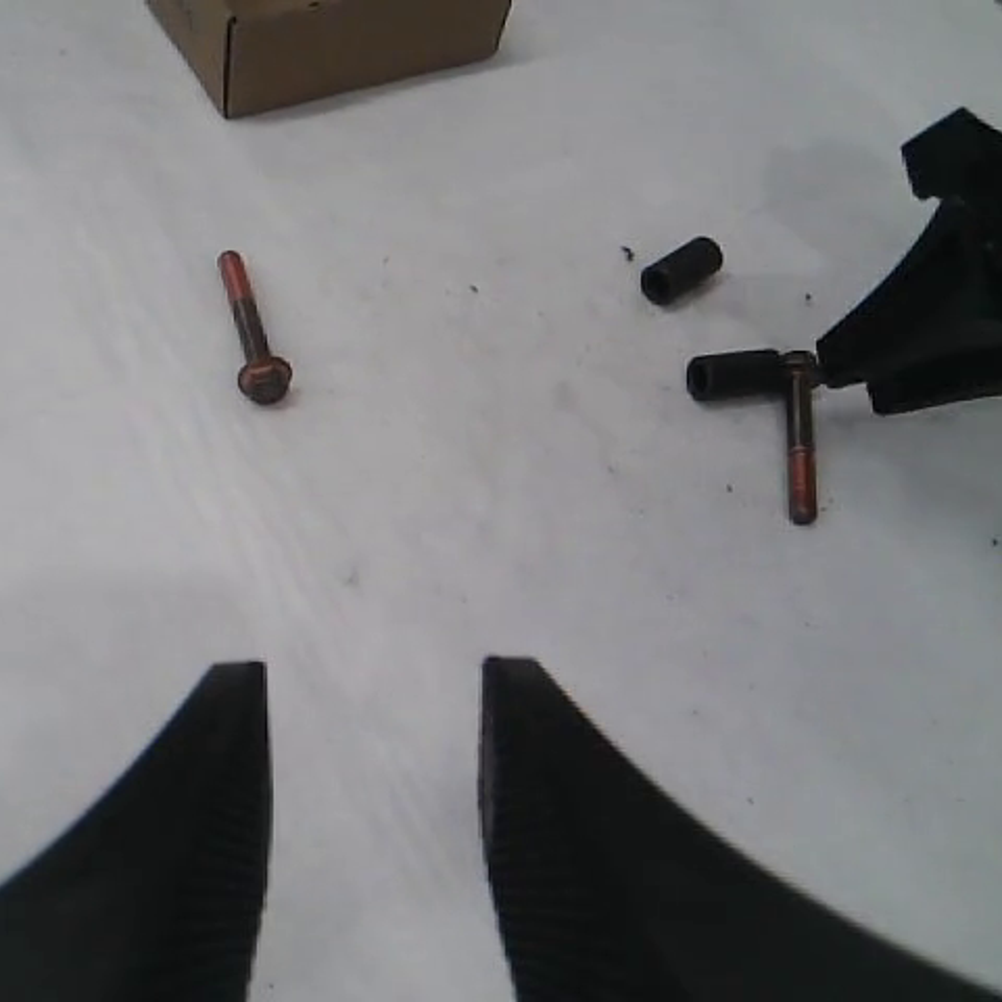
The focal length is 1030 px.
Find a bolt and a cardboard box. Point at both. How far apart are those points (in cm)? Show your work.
Bolt: at (264, 380), depth ≈ 36.6 cm
Cardboard box: at (259, 53), depth ≈ 43.4 cm
Difference in the image plane ≈ 14.2 cm
Depth difference = 43.4 - 36.6 = 6.8 cm
Total distance = √(difference in the image plane² + depth difference²) = √(14.2² + 6.8²) = 15.7 cm
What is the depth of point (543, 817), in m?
0.088
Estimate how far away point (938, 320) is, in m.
0.305
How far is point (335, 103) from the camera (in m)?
0.476
